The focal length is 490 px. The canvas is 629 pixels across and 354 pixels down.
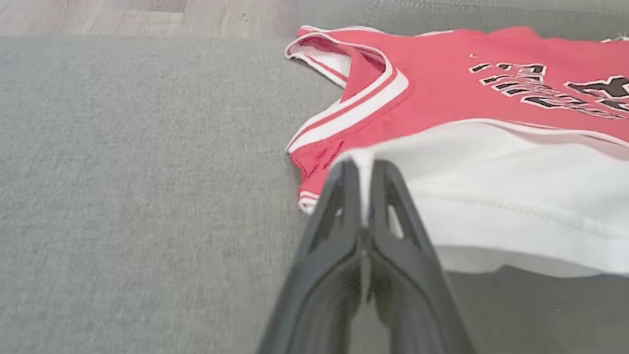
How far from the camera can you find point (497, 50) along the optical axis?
1.237 ft

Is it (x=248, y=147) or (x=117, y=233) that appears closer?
(x=117, y=233)

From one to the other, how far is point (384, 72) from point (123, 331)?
20.9cm

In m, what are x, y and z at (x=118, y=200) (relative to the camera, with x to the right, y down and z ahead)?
(-0.095, 0.011, 0.249)

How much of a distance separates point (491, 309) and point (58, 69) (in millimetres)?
310

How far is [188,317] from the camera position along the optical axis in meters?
0.205

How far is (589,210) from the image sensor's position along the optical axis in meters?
0.145

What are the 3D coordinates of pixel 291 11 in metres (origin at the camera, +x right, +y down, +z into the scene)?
(-0.059, -0.428, 1.240)

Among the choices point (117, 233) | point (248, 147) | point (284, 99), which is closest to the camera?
point (117, 233)

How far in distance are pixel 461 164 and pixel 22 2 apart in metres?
1.295

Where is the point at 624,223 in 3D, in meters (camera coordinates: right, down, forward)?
(0.097, 0.015, 0.145)

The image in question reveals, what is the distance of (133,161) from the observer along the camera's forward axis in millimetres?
270

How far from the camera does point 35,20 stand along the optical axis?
1.099 metres

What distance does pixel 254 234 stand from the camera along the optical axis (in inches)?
9.28

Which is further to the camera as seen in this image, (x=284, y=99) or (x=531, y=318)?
(x=284, y=99)

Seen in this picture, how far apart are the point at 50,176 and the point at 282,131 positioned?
0.122 meters

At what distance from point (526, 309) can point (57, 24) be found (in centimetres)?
116.1

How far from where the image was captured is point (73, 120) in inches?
11.66

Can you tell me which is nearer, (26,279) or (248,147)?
(26,279)

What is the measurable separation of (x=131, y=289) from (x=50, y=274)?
3.6 cm

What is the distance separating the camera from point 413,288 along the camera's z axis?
75 millimetres

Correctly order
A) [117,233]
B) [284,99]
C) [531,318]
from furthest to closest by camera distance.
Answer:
1. [284,99]
2. [117,233]
3. [531,318]

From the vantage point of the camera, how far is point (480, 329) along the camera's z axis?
206 mm
